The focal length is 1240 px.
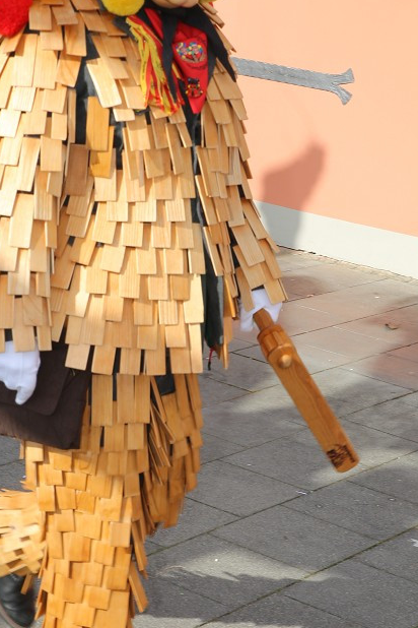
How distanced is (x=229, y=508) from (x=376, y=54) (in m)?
4.64

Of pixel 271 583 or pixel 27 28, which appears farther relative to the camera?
pixel 271 583

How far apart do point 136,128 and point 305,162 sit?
5.93m

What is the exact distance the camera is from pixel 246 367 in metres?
6.25

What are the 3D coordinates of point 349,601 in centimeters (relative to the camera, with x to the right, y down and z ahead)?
(45, 93, 401)

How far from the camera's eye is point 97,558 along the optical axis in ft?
10.0

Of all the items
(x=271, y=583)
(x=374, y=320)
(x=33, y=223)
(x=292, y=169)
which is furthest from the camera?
(x=292, y=169)

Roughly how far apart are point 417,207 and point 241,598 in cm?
482

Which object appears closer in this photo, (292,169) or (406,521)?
(406,521)

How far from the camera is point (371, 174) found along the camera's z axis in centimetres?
850

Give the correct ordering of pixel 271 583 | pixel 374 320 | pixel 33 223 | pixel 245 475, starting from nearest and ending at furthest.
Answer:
pixel 33 223, pixel 271 583, pixel 245 475, pixel 374 320

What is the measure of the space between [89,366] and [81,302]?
0.15 meters

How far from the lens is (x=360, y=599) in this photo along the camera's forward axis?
4032mm

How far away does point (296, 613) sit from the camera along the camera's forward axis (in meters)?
3.90

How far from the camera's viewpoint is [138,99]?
9.79 feet

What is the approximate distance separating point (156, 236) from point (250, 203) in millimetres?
455

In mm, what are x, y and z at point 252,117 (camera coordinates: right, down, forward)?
(316, -1442, 9055)

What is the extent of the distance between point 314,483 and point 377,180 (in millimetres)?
3962

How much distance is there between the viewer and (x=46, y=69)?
292 cm

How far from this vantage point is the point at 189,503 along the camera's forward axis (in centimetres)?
461

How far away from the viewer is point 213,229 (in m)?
3.16

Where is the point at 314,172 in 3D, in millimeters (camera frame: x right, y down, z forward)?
(747, -1007, 8767)

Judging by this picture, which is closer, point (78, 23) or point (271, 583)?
point (78, 23)
